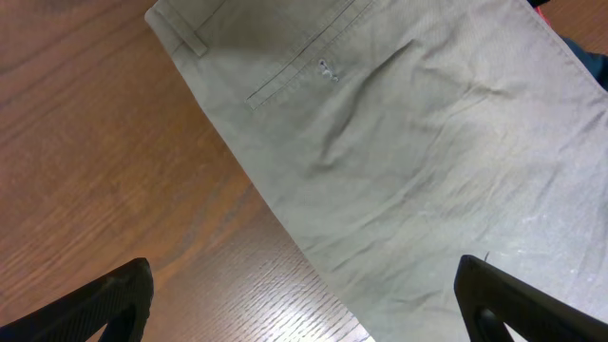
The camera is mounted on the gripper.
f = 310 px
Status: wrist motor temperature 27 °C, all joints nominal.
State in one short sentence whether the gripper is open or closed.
The gripper is open.
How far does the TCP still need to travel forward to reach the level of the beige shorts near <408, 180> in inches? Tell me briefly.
Approx. 6.2 in.
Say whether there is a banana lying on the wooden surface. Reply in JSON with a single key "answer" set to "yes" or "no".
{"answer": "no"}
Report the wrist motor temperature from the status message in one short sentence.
The wrist motor temperature is 27 °C.
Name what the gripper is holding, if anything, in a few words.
Nothing visible between the fingers
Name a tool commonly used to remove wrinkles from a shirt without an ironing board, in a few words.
A handheld garment steamer
